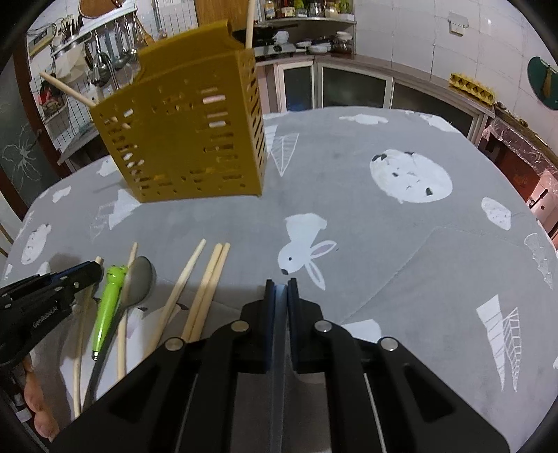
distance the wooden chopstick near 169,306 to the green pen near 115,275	63 millimetres
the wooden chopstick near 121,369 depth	99 millimetres
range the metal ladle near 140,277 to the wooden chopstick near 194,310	56 millimetres
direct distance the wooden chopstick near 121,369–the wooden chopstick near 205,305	90 millimetres
